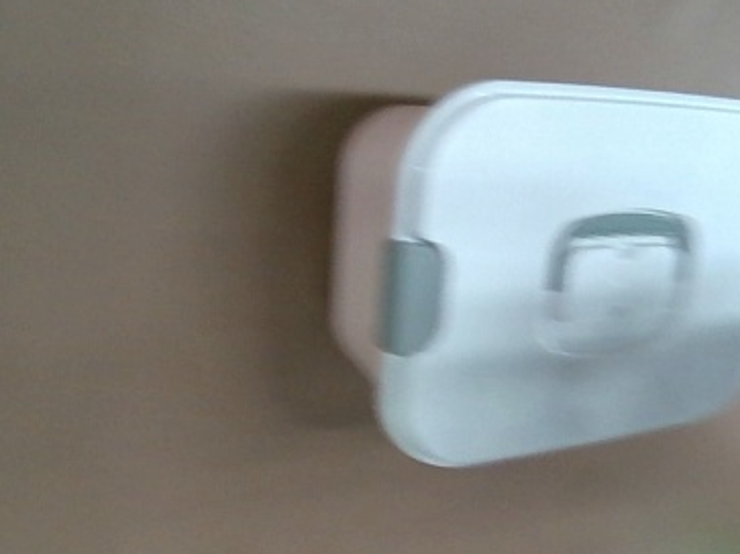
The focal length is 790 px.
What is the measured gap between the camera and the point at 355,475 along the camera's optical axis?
651mm

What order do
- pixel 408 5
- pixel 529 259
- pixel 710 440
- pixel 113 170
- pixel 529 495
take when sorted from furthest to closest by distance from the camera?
pixel 710 440
pixel 529 495
pixel 408 5
pixel 113 170
pixel 529 259

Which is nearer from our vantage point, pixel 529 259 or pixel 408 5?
pixel 529 259

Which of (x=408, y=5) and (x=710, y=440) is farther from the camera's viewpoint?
(x=710, y=440)

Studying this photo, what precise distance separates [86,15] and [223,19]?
0.271 ft

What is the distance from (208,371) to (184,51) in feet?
0.713

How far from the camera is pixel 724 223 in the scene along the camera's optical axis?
526mm

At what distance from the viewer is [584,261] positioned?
1.623 feet

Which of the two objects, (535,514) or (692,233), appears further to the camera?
(535,514)

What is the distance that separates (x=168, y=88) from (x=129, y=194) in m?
0.071

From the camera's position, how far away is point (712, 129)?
50.5 cm

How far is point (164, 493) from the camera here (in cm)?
57.8

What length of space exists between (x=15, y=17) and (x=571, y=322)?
37.7cm

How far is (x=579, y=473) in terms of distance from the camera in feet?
2.518

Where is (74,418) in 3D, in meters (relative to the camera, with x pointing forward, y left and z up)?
(0.536, 0.201, -0.097)

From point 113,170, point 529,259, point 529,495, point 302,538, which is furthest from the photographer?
point 529,495

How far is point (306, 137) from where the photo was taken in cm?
56.3

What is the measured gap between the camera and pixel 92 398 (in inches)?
21.18

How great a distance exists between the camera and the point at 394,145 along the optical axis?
1.488 ft

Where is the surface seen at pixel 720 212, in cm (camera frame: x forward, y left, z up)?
(52.2, -23.4, 4.3)

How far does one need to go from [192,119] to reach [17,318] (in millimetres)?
169

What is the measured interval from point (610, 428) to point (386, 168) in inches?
9.69

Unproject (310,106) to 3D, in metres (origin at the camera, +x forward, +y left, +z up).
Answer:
(0.559, 0.040, 0.116)
